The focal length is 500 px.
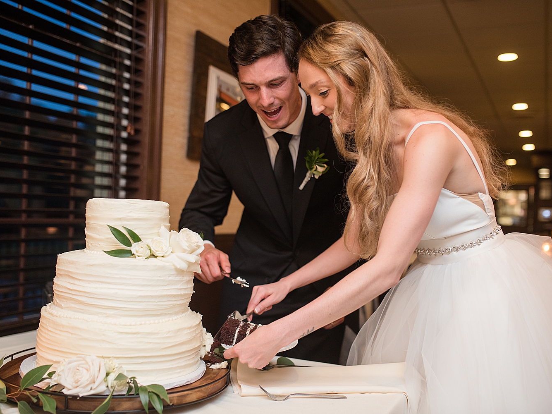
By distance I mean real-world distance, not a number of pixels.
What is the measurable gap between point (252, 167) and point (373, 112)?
32.4 inches

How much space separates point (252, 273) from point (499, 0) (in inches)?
125

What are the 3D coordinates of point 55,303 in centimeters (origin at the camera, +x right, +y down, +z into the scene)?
(-52, 23, 117)

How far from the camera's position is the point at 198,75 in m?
2.99

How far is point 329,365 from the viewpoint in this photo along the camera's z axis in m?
1.50

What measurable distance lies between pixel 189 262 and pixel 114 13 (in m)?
1.84

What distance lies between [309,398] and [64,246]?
158 cm

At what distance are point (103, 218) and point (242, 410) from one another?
1.78 feet

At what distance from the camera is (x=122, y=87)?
255 cm

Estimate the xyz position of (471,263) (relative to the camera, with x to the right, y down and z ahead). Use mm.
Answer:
(579, 166, 1485)

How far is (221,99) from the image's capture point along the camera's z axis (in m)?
3.24

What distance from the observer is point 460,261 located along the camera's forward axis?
4.95 feet

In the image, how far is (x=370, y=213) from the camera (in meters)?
1.55

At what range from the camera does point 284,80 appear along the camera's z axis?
1.99 meters

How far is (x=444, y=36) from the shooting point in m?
4.70

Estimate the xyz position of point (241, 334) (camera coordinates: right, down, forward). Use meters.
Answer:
(-0.10, 0.36, 1.41)

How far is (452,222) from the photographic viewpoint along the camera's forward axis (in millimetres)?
1495

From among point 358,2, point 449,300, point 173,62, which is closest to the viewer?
point 449,300

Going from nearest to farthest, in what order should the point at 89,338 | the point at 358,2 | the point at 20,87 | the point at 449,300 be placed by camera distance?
the point at 89,338 < the point at 449,300 < the point at 20,87 < the point at 358,2

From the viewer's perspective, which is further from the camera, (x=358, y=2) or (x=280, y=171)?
(x=358, y=2)

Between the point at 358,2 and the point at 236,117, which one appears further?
the point at 358,2

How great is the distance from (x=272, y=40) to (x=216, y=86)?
1.29 m

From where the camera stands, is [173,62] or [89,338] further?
[173,62]
